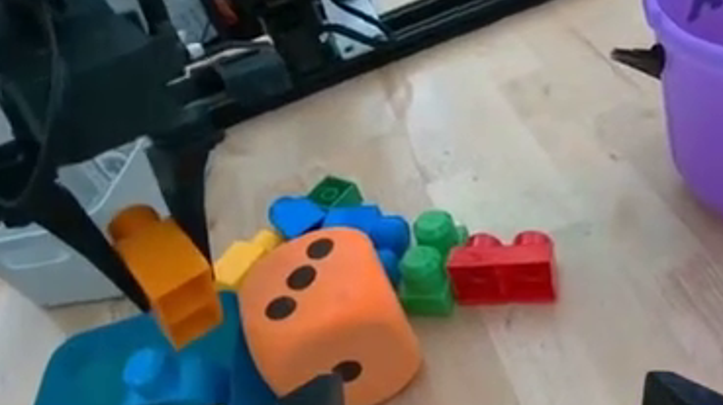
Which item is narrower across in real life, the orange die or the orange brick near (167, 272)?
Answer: the orange brick
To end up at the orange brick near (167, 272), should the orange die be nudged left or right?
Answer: left
